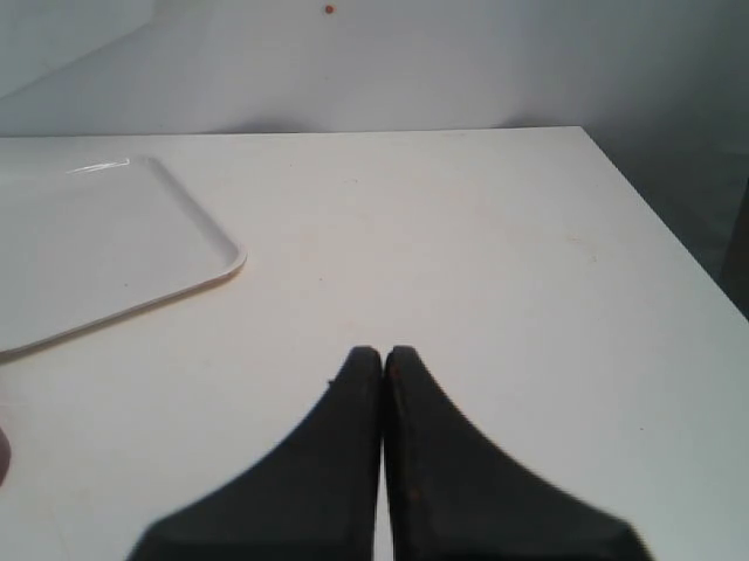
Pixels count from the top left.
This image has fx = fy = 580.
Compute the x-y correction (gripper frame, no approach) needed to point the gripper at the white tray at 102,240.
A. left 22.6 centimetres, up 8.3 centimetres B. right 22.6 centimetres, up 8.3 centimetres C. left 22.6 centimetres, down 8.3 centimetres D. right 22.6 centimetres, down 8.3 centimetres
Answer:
C.
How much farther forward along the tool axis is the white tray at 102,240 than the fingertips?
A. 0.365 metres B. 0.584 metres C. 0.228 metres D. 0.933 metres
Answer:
A.
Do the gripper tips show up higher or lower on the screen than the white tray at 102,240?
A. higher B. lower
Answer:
B.
